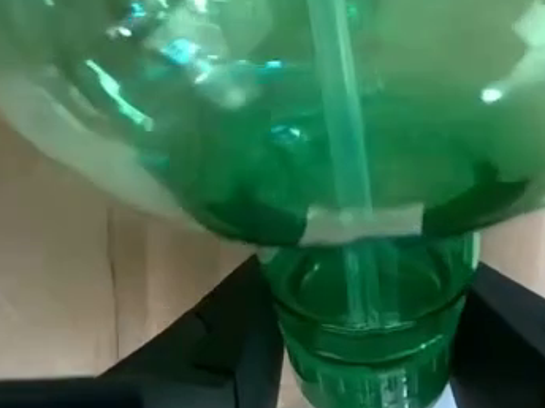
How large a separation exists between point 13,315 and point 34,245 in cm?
1.6

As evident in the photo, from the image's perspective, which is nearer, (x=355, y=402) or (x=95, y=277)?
(x=355, y=402)

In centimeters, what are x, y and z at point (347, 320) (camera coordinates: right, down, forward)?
(1.2, 1.8, 7.8)

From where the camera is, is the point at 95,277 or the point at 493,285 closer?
the point at 493,285

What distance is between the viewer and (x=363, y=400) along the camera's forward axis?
0.083 m

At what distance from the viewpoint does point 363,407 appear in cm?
8.4

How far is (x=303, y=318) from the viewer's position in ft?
0.264

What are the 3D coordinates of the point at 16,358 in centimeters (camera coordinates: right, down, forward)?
(-5.3, 3.2, 11.4)

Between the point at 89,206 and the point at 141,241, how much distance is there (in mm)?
12

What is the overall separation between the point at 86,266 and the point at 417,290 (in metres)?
0.069

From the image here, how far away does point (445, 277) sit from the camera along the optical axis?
7.8 cm

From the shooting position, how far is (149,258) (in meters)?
0.111

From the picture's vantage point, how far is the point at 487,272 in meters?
0.086

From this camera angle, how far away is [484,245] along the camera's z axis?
4.50 inches

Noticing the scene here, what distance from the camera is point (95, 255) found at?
0.362ft

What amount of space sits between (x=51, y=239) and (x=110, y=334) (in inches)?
0.93
